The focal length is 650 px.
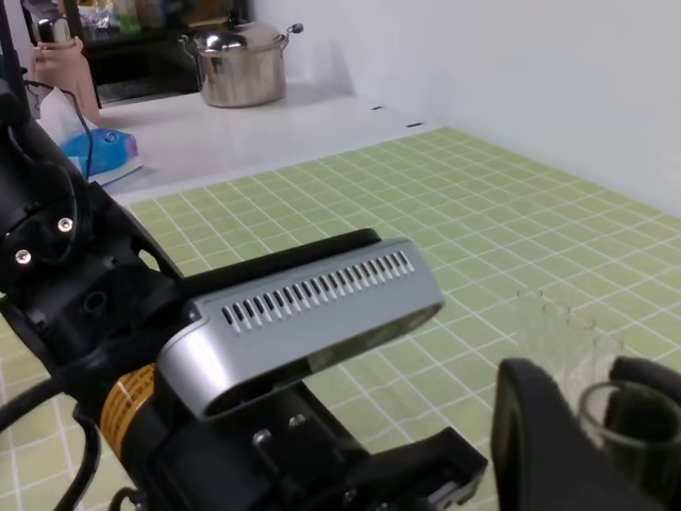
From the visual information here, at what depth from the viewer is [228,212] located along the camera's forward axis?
0.867 metres

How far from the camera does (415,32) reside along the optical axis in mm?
1157

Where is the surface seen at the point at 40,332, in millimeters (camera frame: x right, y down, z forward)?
(-120, 24, 271)

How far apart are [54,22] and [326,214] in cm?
70.0

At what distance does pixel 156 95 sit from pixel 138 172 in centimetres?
55.0

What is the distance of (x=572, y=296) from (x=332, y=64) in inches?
37.30

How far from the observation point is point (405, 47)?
1.194m

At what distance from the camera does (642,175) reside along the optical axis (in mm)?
838

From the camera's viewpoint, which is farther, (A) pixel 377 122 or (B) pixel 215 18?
(B) pixel 215 18

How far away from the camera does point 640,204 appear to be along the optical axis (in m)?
0.839

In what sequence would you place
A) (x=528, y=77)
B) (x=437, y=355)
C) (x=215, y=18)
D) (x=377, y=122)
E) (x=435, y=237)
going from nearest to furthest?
1. (x=437, y=355)
2. (x=435, y=237)
3. (x=528, y=77)
4. (x=377, y=122)
5. (x=215, y=18)

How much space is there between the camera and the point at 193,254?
0.763 meters

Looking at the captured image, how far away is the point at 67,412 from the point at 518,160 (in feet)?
2.425

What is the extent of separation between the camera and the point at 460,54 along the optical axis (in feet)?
3.522

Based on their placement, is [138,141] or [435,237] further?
[138,141]

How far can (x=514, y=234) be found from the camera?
2.573 feet

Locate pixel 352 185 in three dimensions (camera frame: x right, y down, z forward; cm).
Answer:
(3.4, -12.7, 93.5)

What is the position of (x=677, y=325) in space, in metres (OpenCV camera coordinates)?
(0.326, 0.048, 0.612)

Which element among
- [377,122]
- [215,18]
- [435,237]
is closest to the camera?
[435,237]

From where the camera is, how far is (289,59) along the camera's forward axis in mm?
1602

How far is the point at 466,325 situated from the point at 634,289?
190 millimetres

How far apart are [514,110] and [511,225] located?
0.912ft

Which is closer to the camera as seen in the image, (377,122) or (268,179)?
(268,179)
